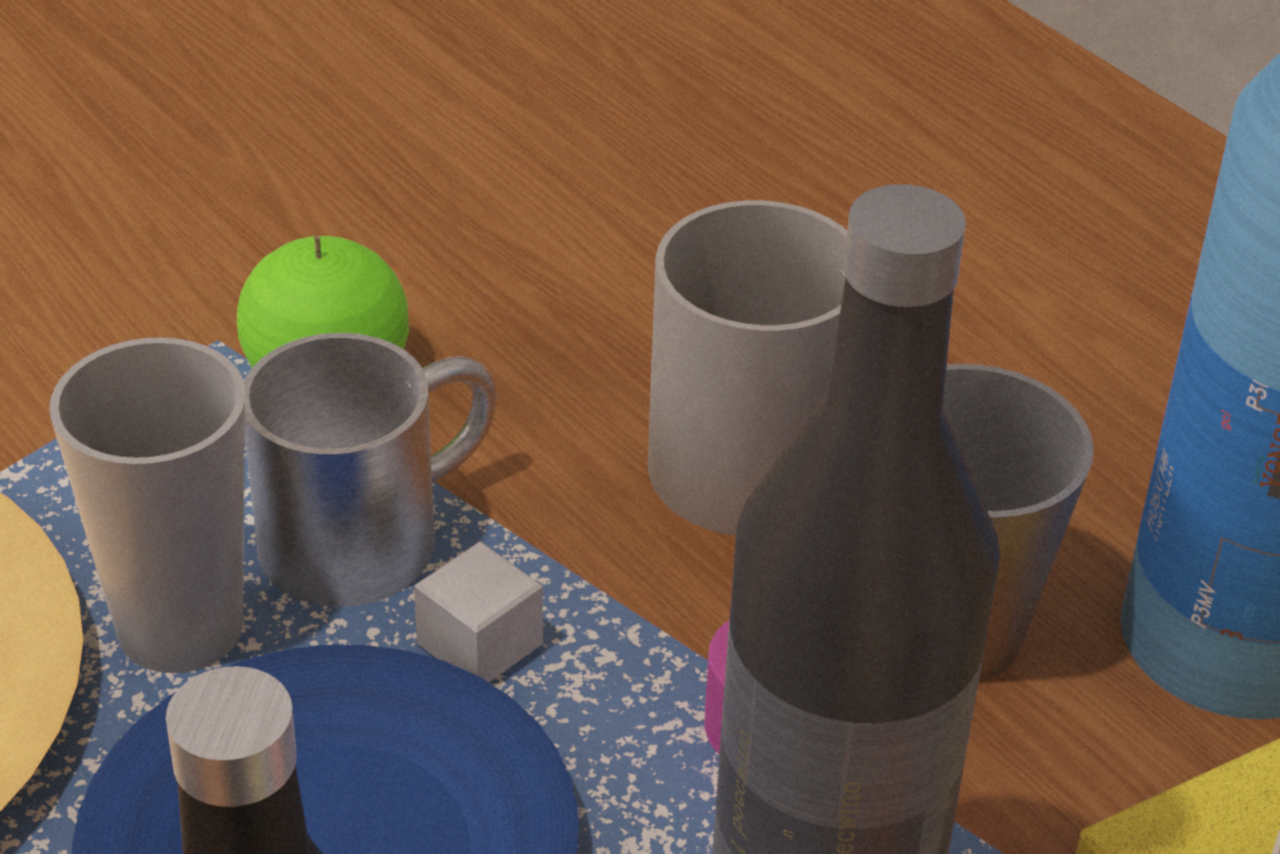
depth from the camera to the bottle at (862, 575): 66.8 cm.
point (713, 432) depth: 93.8 cm.
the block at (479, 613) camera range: 88.7 cm.
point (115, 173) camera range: 114.2 cm.
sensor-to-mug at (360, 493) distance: 89.7 cm.
